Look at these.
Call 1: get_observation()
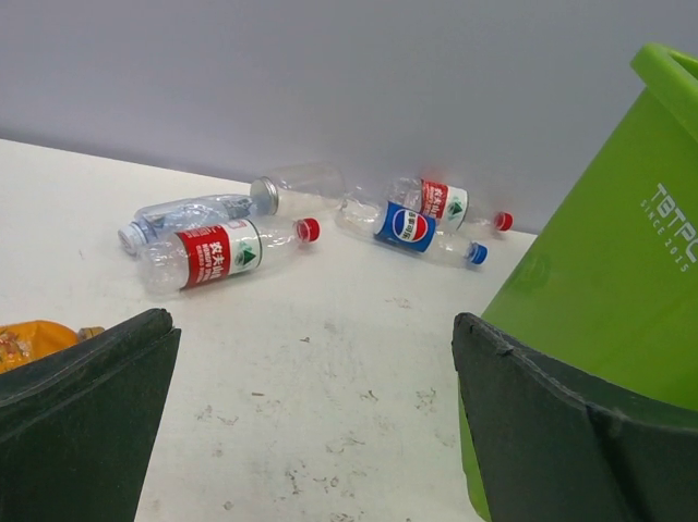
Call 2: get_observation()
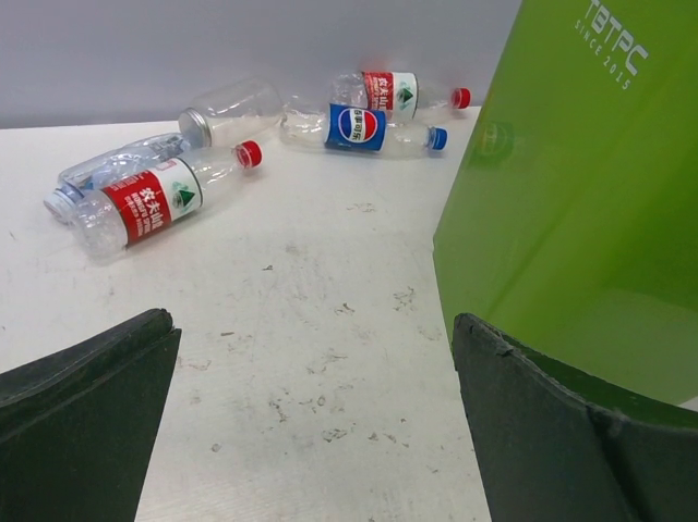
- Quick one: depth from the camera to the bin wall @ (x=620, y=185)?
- The scene depth at the bin wall @ (x=620, y=185) is 0.261 m.
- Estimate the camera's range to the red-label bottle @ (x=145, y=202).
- From where the picture was taken, the red-label bottle @ (x=145, y=202) is about 0.471 m away.
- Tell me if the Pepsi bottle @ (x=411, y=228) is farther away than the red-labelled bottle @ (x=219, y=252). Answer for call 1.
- Yes
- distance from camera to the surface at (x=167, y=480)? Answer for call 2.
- The depth of the surface at (x=167, y=480) is 0.363 m.
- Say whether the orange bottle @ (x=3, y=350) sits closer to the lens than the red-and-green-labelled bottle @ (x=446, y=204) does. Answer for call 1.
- Yes
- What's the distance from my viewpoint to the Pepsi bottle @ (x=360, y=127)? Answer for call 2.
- In camera coordinates, the Pepsi bottle @ (x=360, y=127) has a depth of 0.635 m.
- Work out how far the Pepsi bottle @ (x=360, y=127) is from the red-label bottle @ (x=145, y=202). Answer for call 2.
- The vector from the Pepsi bottle @ (x=360, y=127) to the red-label bottle @ (x=145, y=202) has a length of 0.300 m.
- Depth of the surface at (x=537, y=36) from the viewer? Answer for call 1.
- Along the camera's viewing axis, the surface at (x=537, y=36) is 0.628 m out.
